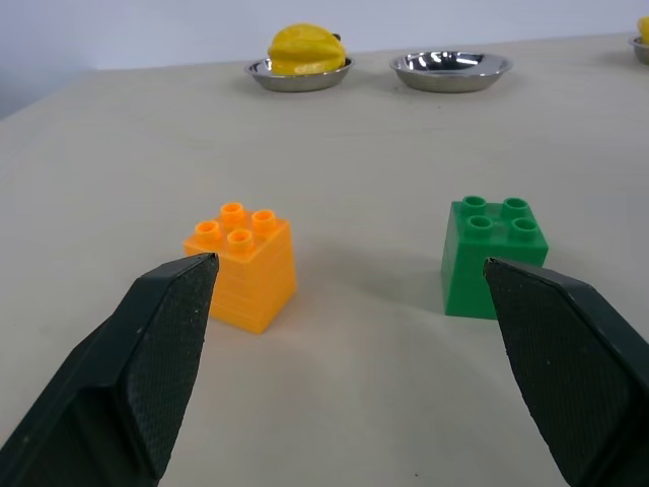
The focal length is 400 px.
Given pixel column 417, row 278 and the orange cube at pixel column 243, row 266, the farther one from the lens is pixel column 417, row 278.
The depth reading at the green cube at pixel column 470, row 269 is 161 millimeters.
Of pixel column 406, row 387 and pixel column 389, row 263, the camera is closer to pixel column 406, row 387.
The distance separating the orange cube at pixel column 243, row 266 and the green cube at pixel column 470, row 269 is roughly 89 millimeters.
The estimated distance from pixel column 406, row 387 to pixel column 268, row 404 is 49 millimeters.
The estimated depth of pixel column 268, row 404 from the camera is 140 millimeters.
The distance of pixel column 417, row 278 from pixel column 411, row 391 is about 64 millimeters.
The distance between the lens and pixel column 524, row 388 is 83 millimeters.
